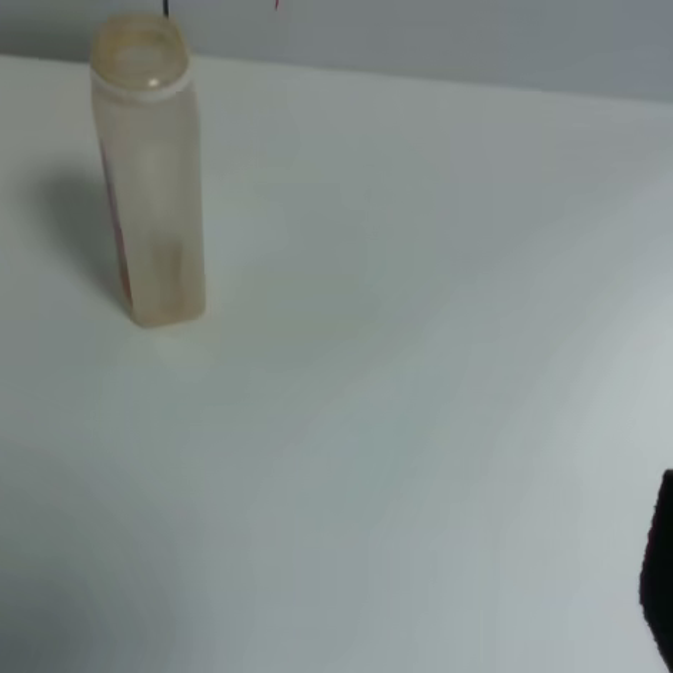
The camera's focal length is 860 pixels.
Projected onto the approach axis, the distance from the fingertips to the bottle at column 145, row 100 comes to 254 mm.
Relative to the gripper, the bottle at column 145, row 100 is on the left.
